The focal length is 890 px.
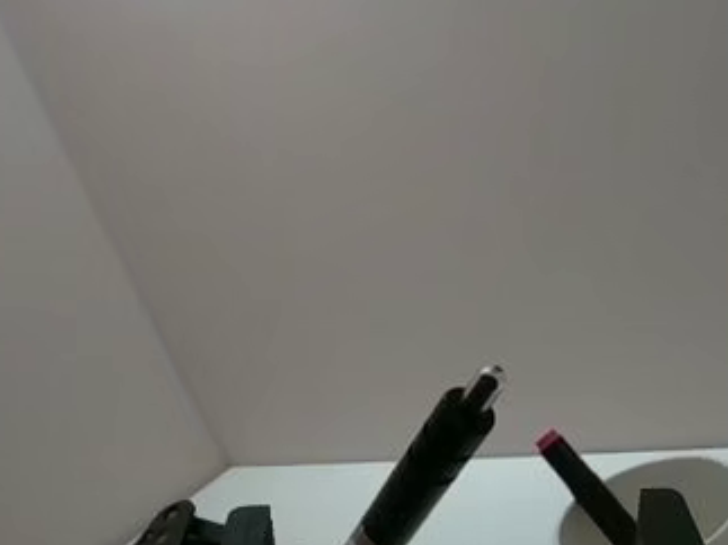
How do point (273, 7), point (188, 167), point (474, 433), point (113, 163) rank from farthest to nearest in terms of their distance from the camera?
point (113, 163), point (188, 167), point (273, 7), point (474, 433)

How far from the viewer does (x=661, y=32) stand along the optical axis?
53.0 centimetres

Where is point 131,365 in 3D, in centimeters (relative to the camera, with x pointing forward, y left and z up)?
(98.8, 25.1, -10.2)

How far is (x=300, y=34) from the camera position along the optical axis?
709 millimetres

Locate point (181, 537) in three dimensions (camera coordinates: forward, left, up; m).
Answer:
(0.273, 0.055, -0.080)

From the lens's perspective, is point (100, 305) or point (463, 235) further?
point (100, 305)

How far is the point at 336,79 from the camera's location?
0.706m

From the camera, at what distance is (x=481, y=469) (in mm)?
769

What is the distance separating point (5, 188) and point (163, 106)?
0.638 feet

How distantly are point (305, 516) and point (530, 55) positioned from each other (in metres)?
0.483

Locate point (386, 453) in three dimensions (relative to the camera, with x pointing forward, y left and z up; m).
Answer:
(0.868, -0.023, -0.177)

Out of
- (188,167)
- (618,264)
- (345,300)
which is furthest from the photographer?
(188,167)

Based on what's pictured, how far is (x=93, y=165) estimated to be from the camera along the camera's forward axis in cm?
97.6

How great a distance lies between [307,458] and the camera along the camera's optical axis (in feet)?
3.138

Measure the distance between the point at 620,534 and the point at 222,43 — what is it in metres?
0.542

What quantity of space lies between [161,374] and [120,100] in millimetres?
310

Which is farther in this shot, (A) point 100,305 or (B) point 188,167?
(A) point 100,305

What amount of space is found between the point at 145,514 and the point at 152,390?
133 mm

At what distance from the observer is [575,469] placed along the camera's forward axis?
1.338 ft

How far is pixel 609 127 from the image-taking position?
578mm

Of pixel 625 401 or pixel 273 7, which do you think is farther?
pixel 273 7

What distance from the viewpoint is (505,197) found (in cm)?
65.4

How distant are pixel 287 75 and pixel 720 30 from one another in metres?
0.357
